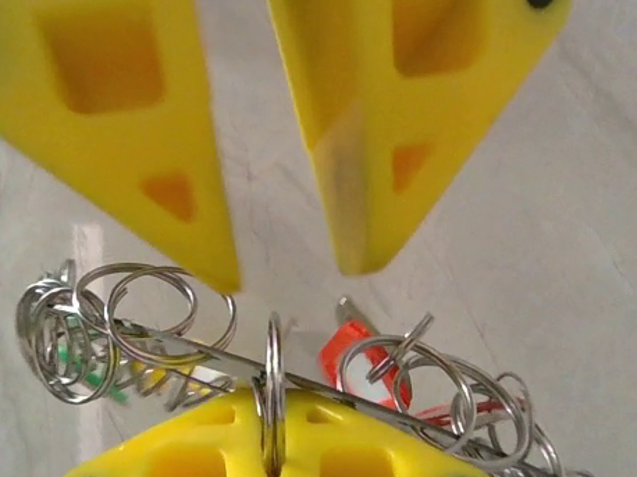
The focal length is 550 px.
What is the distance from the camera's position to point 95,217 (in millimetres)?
298

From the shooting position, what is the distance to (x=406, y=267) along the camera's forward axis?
29.3 cm

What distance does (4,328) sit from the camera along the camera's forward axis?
277mm

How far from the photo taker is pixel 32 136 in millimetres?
51

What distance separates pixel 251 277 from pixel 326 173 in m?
0.213

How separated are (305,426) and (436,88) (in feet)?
0.161

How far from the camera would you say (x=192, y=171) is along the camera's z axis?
0.056m

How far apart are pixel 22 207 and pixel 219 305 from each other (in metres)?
0.131

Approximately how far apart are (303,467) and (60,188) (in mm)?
285

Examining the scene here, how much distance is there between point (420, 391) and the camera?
27.2cm

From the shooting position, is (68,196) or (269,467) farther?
(68,196)

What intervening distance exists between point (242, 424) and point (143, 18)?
5.6 centimetres

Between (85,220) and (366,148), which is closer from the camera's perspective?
(366,148)

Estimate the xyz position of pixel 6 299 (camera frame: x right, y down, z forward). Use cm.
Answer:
(-16.9, 3.4, 28.2)

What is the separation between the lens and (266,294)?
0.287 m

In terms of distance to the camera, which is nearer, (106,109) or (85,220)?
(106,109)

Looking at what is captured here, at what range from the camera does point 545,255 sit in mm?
298

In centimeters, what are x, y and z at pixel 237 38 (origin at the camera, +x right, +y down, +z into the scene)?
(-5.2, -12.9, 34.4)

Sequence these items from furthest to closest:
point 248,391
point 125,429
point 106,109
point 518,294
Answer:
point 518,294
point 125,429
point 248,391
point 106,109

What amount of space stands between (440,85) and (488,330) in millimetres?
241

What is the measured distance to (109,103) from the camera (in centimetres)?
5.9

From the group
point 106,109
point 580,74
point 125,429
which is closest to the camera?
point 106,109

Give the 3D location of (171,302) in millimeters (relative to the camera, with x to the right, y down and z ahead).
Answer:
(-77, 34, 283)
